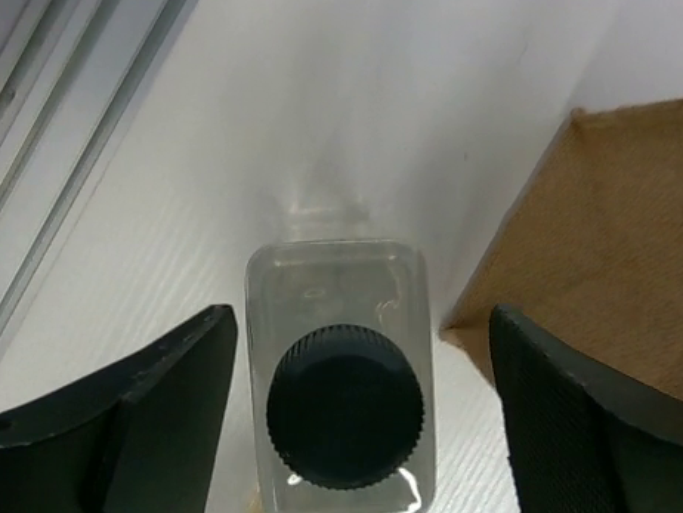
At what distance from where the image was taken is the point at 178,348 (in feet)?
0.372

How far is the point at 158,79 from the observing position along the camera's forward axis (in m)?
0.294

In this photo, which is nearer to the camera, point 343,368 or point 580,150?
point 343,368

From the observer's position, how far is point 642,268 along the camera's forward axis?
21.2cm

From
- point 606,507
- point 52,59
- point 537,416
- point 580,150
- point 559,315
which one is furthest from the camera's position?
point 52,59

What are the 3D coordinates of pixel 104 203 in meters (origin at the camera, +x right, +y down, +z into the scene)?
(-0.123, -0.028, 0.300)

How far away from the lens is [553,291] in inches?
9.94

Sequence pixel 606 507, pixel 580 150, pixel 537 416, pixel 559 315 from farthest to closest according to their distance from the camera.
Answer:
pixel 580 150 → pixel 559 315 → pixel 537 416 → pixel 606 507

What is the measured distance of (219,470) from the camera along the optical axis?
0.314m

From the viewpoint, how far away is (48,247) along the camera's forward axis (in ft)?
0.999

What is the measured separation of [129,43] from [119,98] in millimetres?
29

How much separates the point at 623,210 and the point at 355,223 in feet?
0.421

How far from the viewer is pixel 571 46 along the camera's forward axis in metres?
0.295

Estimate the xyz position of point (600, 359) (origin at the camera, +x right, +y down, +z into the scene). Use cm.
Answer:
(9.1, 3.6, 20.0)

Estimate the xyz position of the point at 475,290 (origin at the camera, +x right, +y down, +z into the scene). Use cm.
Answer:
(6.9, 1.7, 29.7)

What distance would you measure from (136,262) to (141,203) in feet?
0.101

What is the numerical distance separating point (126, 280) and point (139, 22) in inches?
5.27

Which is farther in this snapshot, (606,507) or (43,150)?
(43,150)

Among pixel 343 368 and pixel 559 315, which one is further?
pixel 559 315

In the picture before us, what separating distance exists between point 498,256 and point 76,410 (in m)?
0.241

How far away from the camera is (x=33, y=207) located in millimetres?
306

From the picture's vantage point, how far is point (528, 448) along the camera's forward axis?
115 mm

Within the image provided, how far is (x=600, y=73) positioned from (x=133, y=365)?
0.928 ft
